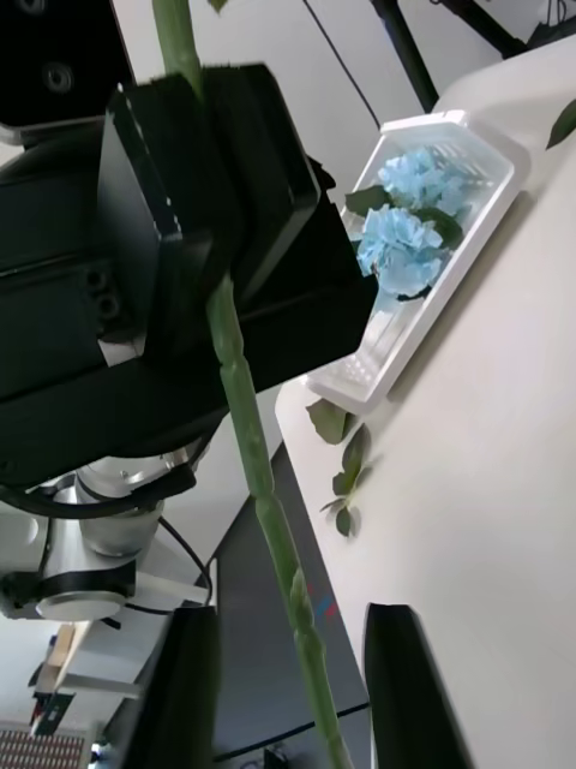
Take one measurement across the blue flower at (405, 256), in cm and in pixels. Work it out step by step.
Real size ≈ 11.4 cm
Edge pixels: (363, 229), (435, 276)
Size in the image = sqrt((435 - 363)^2 + (276 - 229)^2) = 86 px
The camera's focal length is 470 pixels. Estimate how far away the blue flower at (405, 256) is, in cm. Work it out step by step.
Depth = focal length * real size / size in the image = 470 * 11.4 / 86 = 62.3 cm
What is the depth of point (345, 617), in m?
0.56
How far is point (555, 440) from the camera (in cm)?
39.8
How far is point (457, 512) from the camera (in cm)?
46.5
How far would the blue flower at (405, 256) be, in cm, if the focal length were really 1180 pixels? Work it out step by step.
Depth = focal length * real size / size in the image = 1180 * 11.4 / 86 = 156.4 cm
